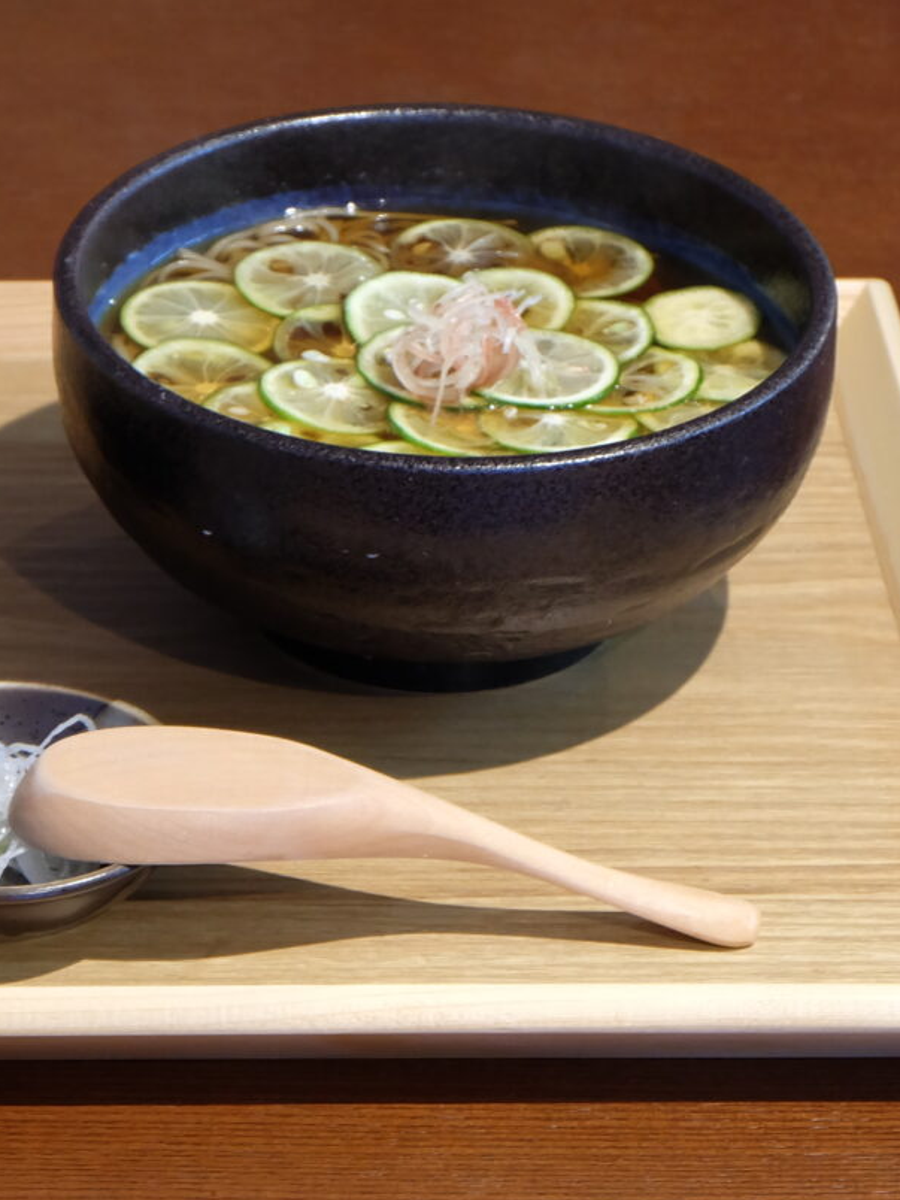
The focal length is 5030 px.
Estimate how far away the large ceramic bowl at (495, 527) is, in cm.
120.4
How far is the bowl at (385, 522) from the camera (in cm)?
120.4
